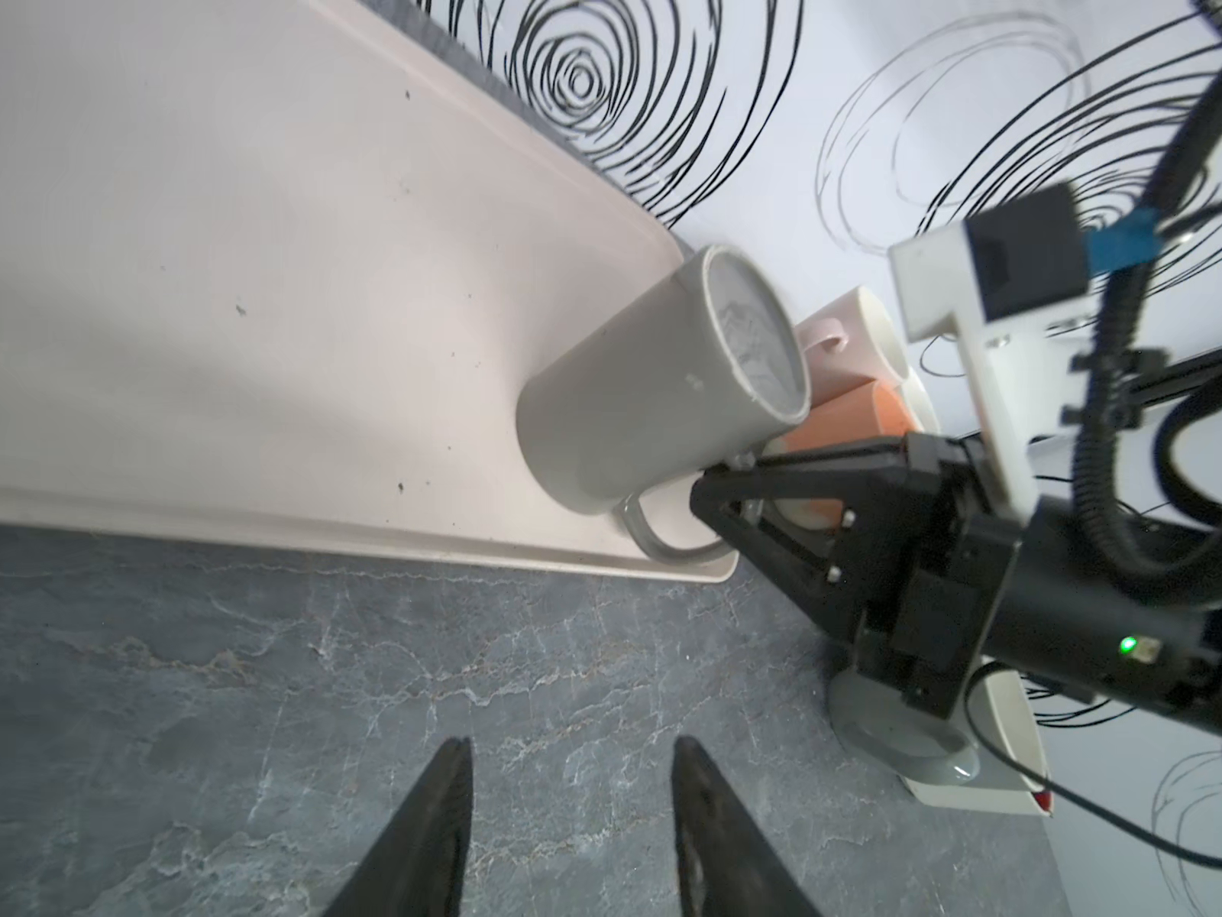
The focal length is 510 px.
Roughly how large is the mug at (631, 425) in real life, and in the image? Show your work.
Real span ≈ 13.3 cm
Edges: (546, 491), (783, 310)
Apparent span = sqrt((783 - 546)^2 + (491 - 310)^2) = 298 px
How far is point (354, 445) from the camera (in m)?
0.202
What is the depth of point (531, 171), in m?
0.337
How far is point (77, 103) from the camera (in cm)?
17.7
